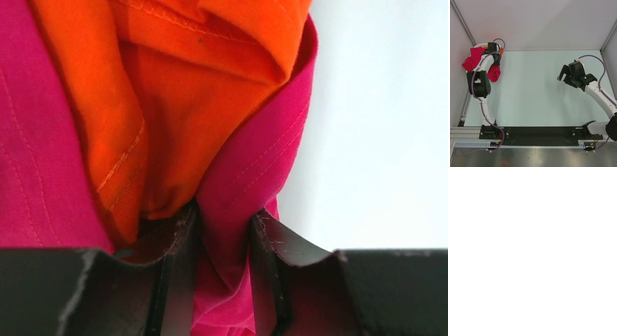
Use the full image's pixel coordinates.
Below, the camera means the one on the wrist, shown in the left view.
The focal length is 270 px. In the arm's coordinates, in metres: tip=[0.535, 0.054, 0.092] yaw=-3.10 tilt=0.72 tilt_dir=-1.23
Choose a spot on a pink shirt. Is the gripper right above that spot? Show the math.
Pink shirt: pixel (245, 182)
Going straight down, the gripper lands at: (246, 174)
Gap right in the image ≈ 0.020 m
Gap up in the image ≈ 0.021 m, after correcting for the viewing angle (in raw pixels, the point is below the landing spot)
Image right, in the arm's axes = (cos(yaw), sin(yaw)) = (cos(-3.10), sin(-3.10)) = (-0.999, -0.042)
Image up, in the arm's axes = (-sin(yaw), cos(yaw)) = (0.042, -0.999)
Move = gap right · image right + gap up · image up = 0.020 · (-0.999, -0.042) + 0.021 · (0.042, -0.999) = (-0.019, -0.022) m
Target = tip + move = (0.535, 0.054) + (-0.019, -0.022) = (0.516, 0.032) m
Distance to move = √((-0.019)² + (-0.022)²) = 0.029 m
Lined up (within 0.02 m)? 0.029 ≥ 0.02, so no
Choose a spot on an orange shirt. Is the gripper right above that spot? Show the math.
Orange shirt: pixel (175, 105)
Going straight down, the gripper lands at: (246, 174)
Gap right in the image ≈ -0.006 m
Gap up in the image ≈ 0.050 m
Image right, in the arm's axes = (cos(yaw), sin(yaw)) = (cos(-3.10), sin(-3.10)) = (-0.999, -0.042)
Image up, in the arm's axes = (-sin(yaw), cos(yaw)) = (0.042, -0.999)
Move = gap right · image right + gap up · image up = -0.006 · (-0.999, -0.042) + 0.050 · (0.042, -0.999) = (0.008, -0.050) m
Target = tip + move = (0.535, 0.054) + (0.008, -0.050) = (0.543, 0.004) m
Distance to move = √(0.008² + (-0.050)²) = 0.051 m
Lined up (within 0.02 m)? 0.051 ≥ 0.02, so no
